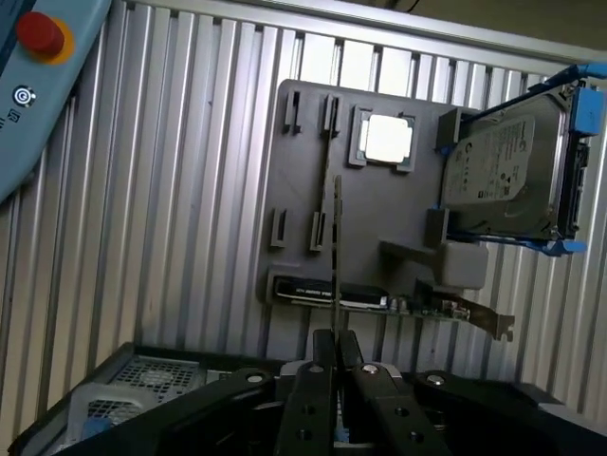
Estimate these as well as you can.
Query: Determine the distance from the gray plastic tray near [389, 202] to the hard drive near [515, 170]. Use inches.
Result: 4.9 inches
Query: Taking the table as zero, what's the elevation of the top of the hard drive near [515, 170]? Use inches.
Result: 6.2 inches
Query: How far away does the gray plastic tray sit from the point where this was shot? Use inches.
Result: 14.5 inches
